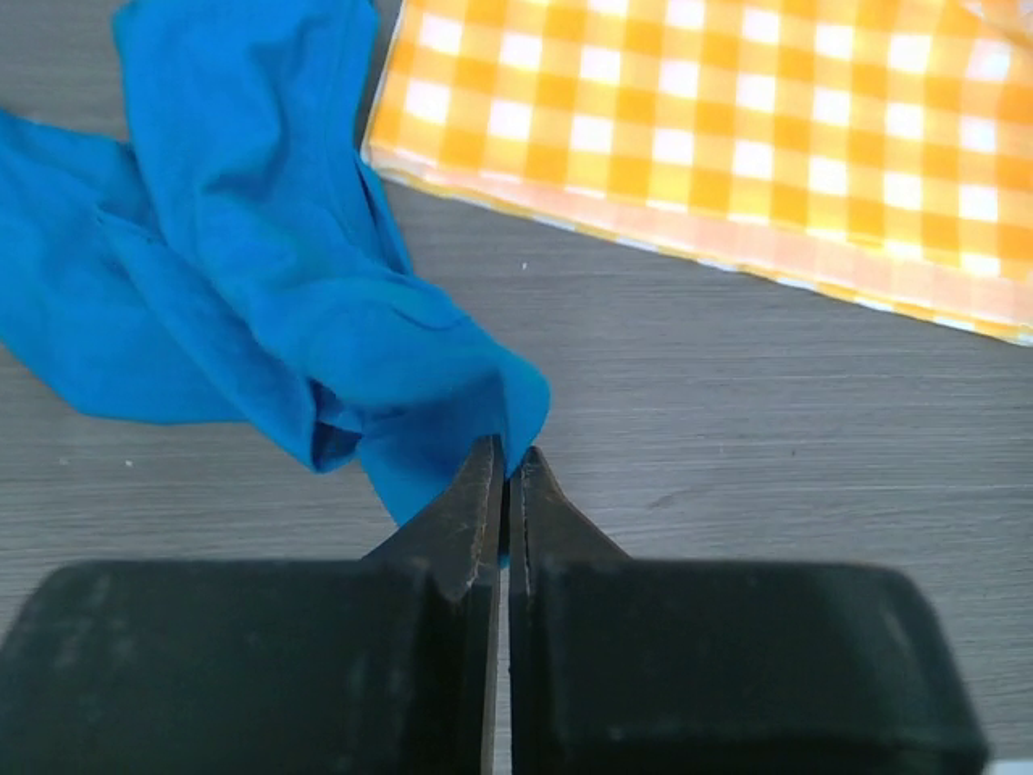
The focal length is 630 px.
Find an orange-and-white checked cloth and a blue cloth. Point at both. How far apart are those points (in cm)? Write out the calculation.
Orange-and-white checked cloth: at (830, 146), depth ≈ 41.0 cm
Blue cloth: at (210, 270), depth ≈ 29.1 cm
Offset across the image ≈ 36.1 cm
Depth offset = 41.0 - 29.1 = 11.9 cm
Distance = √(offset across the image² + depth offset²) = √(36.1² + 11.9²) = 38.0 cm
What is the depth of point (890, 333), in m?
0.396
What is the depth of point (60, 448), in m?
0.341
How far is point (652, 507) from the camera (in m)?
0.364
